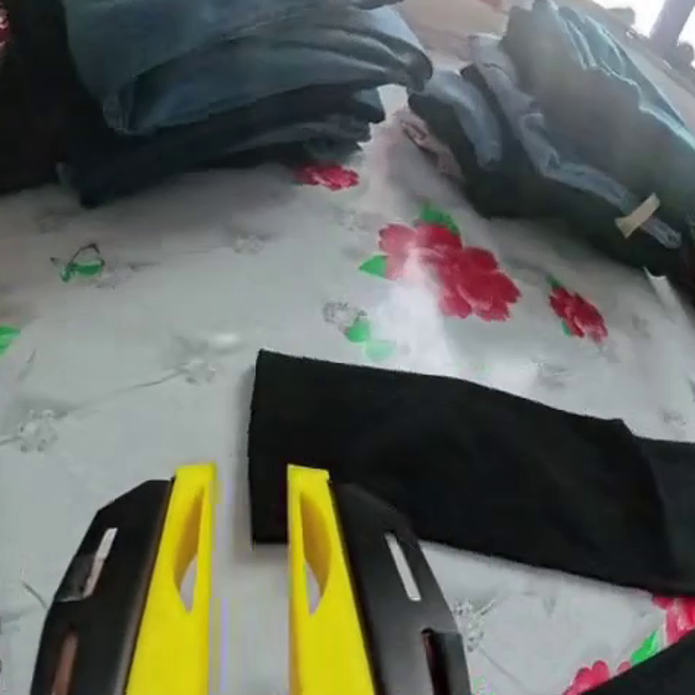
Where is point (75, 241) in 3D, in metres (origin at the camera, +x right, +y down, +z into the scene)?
(-0.220, -0.104, 0.304)

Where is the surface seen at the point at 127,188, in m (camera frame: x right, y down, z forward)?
(-0.189, -0.156, 0.339)

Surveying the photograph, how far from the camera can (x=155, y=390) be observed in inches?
9.35

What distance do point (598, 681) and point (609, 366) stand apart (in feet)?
0.927

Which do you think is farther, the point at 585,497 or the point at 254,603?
the point at 585,497

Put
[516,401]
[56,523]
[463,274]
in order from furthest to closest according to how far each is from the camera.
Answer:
[463,274] → [516,401] → [56,523]

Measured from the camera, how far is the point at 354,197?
42.6cm

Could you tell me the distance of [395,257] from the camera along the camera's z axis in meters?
0.377

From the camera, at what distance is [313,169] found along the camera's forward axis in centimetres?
44.6

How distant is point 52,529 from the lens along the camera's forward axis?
0.551 ft

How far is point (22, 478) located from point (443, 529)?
0.253 meters

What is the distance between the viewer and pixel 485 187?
443mm

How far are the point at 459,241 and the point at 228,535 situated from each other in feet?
1.165

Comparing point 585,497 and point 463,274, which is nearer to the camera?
point 585,497

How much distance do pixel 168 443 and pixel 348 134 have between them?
1.345ft

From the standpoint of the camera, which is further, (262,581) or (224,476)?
(224,476)

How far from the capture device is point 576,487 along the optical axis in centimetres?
27.6

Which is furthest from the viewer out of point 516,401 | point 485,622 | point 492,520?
point 516,401

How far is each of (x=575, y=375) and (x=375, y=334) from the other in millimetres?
192

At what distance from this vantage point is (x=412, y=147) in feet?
1.807

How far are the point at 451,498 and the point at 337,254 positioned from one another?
0.714ft

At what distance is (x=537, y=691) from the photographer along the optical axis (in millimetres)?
182

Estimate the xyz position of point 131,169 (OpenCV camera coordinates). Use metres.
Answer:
(-0.169, -0.160, 0.311)
